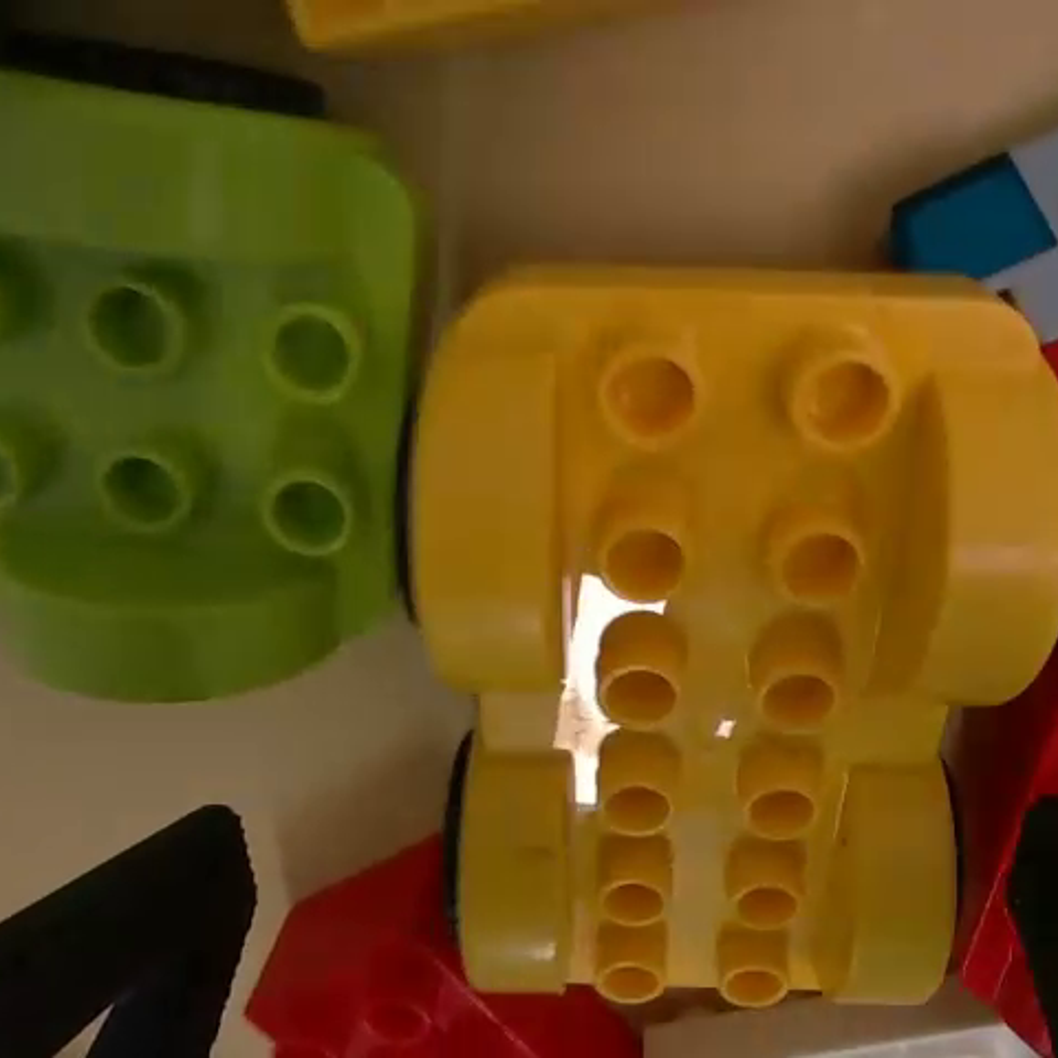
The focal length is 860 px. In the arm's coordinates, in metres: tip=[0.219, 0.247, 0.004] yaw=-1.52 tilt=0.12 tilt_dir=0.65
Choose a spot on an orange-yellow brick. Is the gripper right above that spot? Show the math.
Orange-yellow brick: at (814, 461)
Spot straight below the gripper: (636, 825)
Gap right in the picture ~ 0.016 m
Gap up in the picture ~ 0.044 m
Picture right, in the arm's axes = (cos(yaw), sin(yaw)) = (cos(-1.52), sin(-1.52)) = (0.051, -0.999)
Picture up, in the arm's axes = (-sin(yaw), cos(yaw)) = (0.999, 0.051)
Move = gap right * picture right + gap up * picture up = 0.016 * (0.051, -0.999) + 0.044 * (0.999, 0.051) = (0.045, -0.014) m
Target = tip + move = (0.219, 0.247) + (0.045, -0.014) = (0.264, 0.233) m
Length of the move = sqrt(0.045**2 + (-0.014)**2) = 0.047 m
Lined up (within 0.02 m)? 0.047 >= 0.02, so no
